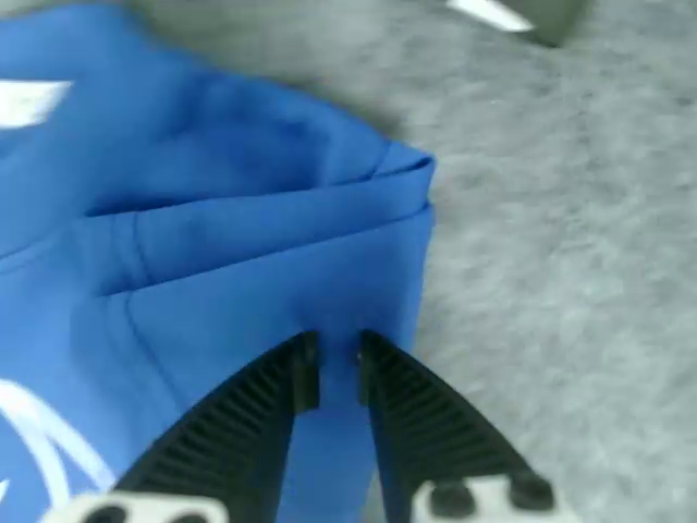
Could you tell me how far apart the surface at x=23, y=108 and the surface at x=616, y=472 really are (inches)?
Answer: 7
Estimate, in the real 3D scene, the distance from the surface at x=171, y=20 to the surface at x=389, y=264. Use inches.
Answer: 3
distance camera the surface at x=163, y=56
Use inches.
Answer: 5
